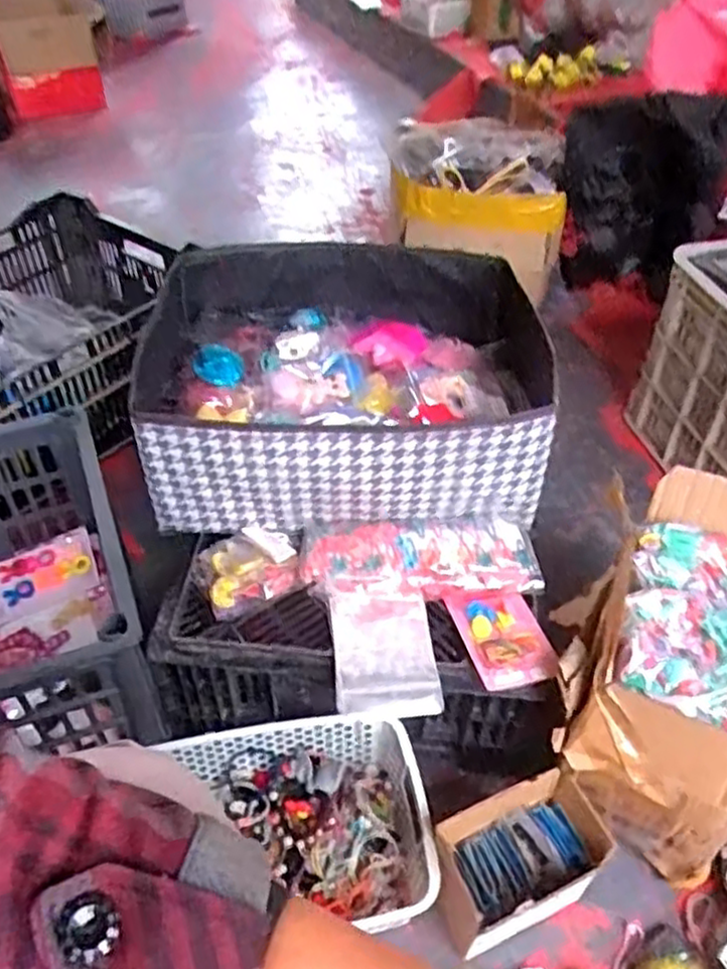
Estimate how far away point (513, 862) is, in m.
0.64
